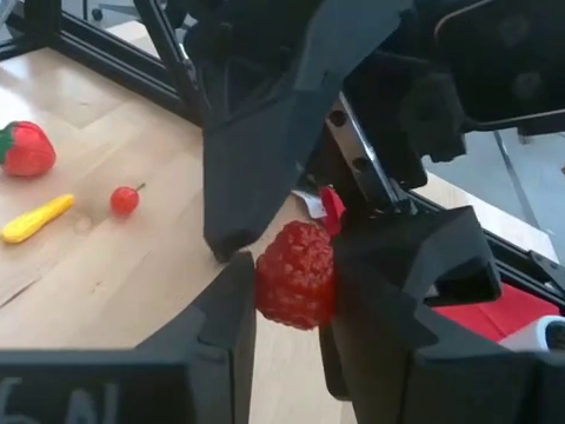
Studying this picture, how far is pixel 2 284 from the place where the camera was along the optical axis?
0.797 feet

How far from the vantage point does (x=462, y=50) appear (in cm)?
13.0

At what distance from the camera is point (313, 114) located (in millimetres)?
90

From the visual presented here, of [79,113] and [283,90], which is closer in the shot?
[283,90]

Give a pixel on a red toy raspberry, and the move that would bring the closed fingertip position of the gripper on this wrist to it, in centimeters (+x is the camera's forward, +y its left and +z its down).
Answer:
[296,273], offset (-1.5, -0.3, -0.2)

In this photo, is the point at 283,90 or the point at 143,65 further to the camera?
the point at 143,65

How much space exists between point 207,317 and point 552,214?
3.362 metres

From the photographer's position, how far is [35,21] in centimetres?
43.8

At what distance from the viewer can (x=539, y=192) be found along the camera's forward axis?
9.934ft

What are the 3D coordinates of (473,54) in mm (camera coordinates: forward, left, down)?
(130, -63, -52)

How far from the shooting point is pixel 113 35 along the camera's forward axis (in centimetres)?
49.1

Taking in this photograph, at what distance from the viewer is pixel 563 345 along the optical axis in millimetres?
318

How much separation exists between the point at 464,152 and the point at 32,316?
0.875 feet

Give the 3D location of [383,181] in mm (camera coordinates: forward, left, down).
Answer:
(147, -37, -11)

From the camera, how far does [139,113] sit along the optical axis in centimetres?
43.4

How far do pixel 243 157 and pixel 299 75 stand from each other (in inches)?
0.90

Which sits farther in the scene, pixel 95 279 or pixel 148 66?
pixel 148 66

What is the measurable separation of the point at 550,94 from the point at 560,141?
4645 mm
